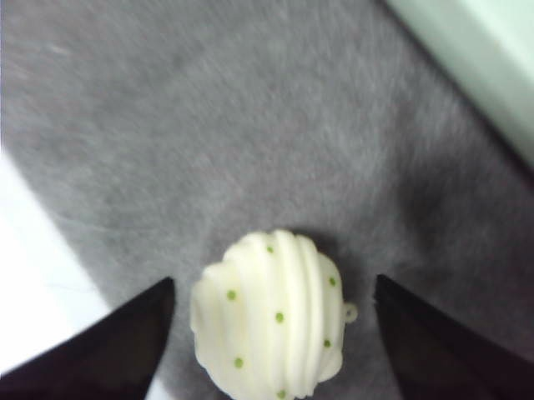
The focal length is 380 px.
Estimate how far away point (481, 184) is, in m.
0.14
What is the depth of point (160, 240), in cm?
14.9
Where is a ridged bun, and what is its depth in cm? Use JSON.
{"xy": [272, 312], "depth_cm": 11.4}
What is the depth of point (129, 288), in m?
0.15
